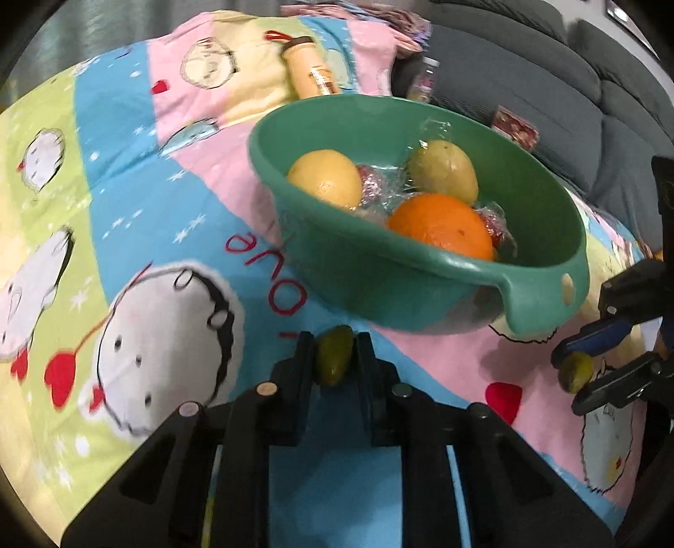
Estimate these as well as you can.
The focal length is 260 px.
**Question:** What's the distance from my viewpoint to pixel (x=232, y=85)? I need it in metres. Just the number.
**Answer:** 0.291

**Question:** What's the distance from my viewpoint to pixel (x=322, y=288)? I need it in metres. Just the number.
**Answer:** 0.128

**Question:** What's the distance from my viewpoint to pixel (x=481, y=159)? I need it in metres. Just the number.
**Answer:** 0.190

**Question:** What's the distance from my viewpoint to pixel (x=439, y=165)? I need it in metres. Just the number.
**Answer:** 0.177

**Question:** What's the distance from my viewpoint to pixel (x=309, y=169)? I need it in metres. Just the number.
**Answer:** 0.143

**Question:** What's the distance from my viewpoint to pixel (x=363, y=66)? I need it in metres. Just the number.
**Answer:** 0.473

